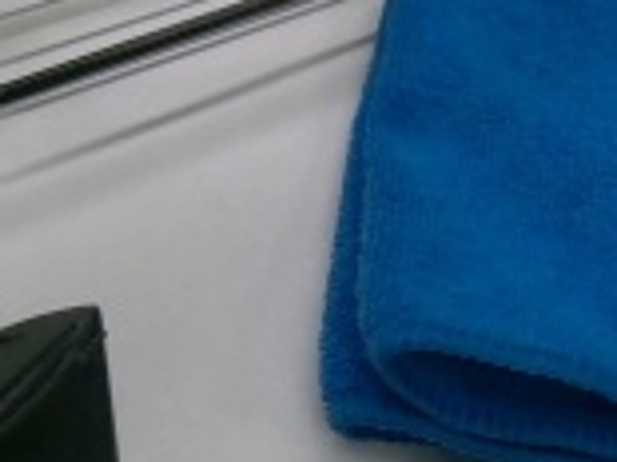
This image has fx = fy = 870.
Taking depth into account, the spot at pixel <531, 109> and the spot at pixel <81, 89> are 110 mm apart.
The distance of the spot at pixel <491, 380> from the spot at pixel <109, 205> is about 94 mm.
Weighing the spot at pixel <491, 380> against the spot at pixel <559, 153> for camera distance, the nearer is the spot at pixel <491, 380>.
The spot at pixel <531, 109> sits 201 mm from the camera.
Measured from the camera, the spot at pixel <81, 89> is 223 mm away.
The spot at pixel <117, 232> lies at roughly 192 mm from the camera.
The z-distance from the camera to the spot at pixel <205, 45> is 237 mm.
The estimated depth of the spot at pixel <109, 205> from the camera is 198 mm.
